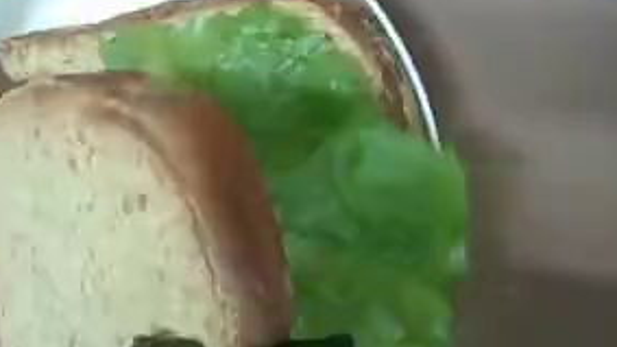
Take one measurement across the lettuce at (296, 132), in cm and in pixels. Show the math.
Real size ≈ 11.1 cm
Opposite edges: (214, 16), (448, 346)
Size in the image = √((448 − 214)² + (346 − 16)²) = 405 px
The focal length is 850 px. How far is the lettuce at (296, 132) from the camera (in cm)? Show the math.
Distance = focal length × real size / size in the image = 850 × 11.1 / 405 = 23.3 cm
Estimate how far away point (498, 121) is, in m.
0.240
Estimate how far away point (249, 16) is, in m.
0.240
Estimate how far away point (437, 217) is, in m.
0.215
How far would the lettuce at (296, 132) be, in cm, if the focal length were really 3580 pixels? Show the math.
Distance = focal length × real size / size in the image = 3580 × 11.1 / 405 = 98.1 cm
